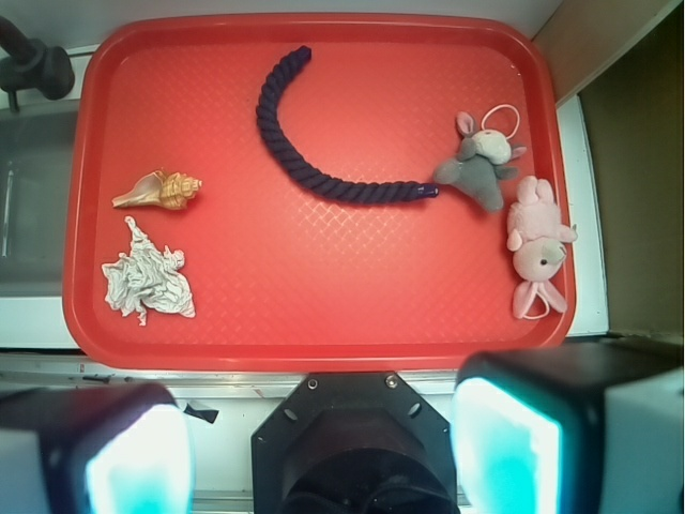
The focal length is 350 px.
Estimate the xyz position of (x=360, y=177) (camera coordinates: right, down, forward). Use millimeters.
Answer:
(31, -75, 310)

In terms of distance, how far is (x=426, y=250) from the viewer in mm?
305

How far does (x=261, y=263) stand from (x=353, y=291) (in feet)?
0.270

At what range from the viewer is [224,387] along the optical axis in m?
0.295

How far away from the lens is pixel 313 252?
0.304m

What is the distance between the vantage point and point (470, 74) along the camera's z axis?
324mm

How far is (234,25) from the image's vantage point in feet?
1.031

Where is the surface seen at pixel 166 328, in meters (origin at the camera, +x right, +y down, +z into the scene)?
(-0.135, 0.056, 0.297)

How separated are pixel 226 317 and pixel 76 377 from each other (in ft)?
0.487

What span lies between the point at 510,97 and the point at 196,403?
1.298 ft

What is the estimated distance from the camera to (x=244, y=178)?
0.309m

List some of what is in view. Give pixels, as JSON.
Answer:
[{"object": "white paper", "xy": [147, 277]}]

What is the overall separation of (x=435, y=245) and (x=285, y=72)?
20.4 centimetres

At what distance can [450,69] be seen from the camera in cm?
32.4

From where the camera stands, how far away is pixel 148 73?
0.320 meters
